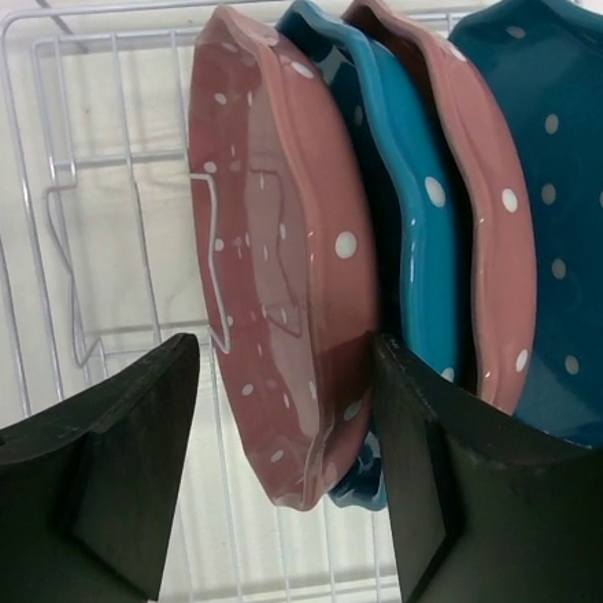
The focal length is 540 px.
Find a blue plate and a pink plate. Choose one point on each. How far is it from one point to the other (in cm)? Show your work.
Blue plate: at (400, 147), depth ≈ 13.1 cm
Pink plate: at (285, 240), depth ≈ 14.5 cm
Gap in the image plane ≈ 3.6 cm
Depth gap = 14.5 − 13.1 = 1.4 cm
Total distance = √(gap in the image plane² + depth gap²) = √(3.6² + 1.4²) = 3.9 cm
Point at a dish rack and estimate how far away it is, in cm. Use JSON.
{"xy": [62, 273], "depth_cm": 31.1}
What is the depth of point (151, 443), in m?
0.109
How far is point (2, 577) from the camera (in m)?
0.061
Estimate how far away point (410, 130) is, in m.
0.134
